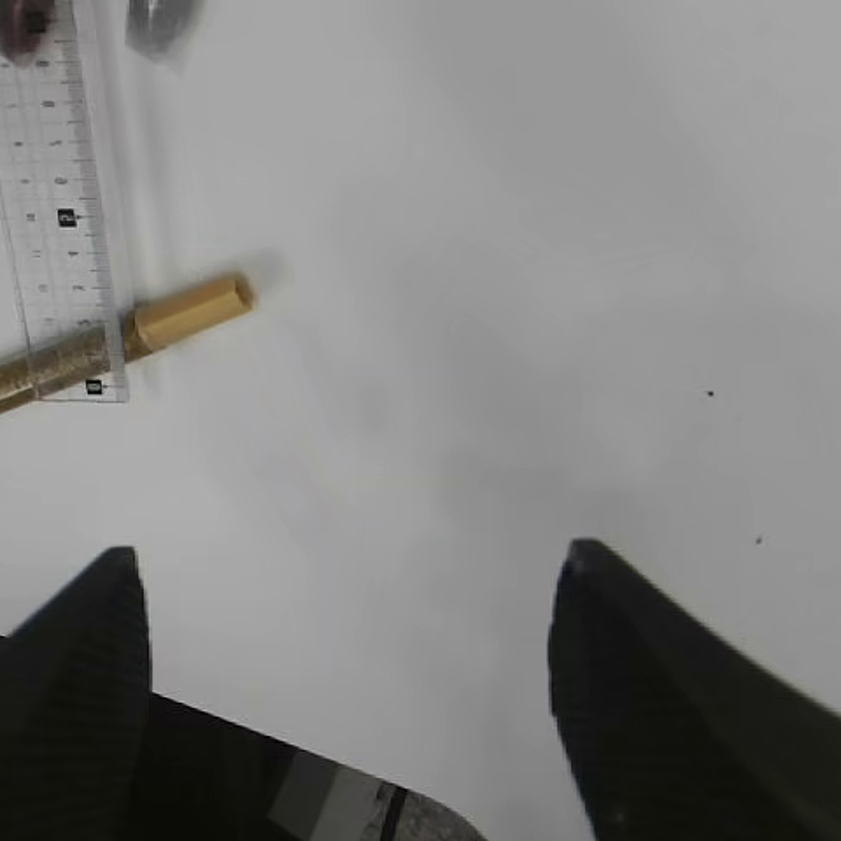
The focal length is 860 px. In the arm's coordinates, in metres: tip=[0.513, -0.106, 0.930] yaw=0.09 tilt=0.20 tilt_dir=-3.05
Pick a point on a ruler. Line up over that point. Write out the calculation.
Ruler: pixel (42, 100)
Spot straight below the gripper: (431, 279)
Gap right in the picture ≈ -0.105 m
Gap up in the picture ≈ 0.047 m
Picture right, in the arm's axes = (cos(yaw), sin(yaw)) = (cos(0.09), sin(0.09)) = (0.996, 0.090)
Picture up, in the arm's axes = (-sin(yaw), cos(yaw)) = (-0.090, 0.996)
Move = gap right × picture right + gap up × picture up = -0.105 × (0.996, 0.090) + 0.047 × (-0.090, 0.996) = (-0.109, 0.037) m
Target = tip + move = (0.513, -0.106) + (-0.109, 0.037) = (0.404, -0.069) m
Distance to move = √((-0.109)² + 0.037²) = 0.115 m
Lined up before moving (within 0.02 m)? 0.115 ≥ 0.02, so no
